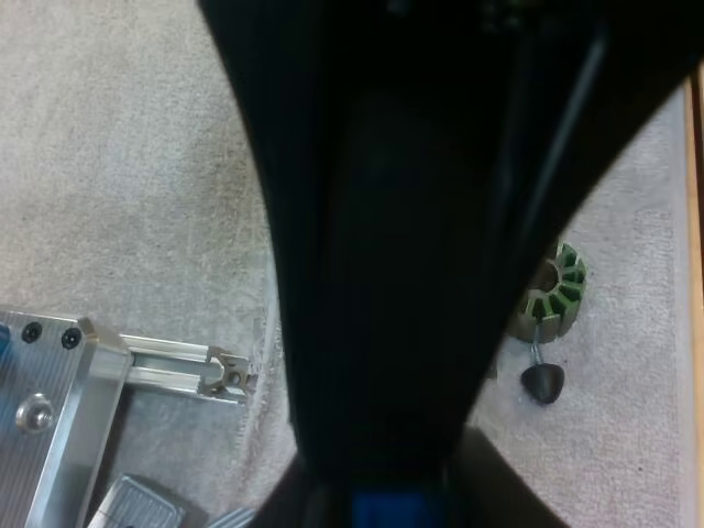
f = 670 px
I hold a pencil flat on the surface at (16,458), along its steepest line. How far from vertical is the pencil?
Approximately 89 degrees.

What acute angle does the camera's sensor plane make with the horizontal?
Approximately 25 degrees.

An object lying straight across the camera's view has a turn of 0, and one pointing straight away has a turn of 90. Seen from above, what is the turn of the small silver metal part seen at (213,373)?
Approximately 10 degrees.

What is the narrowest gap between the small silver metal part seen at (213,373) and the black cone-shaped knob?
Approximately 0.134 metres.

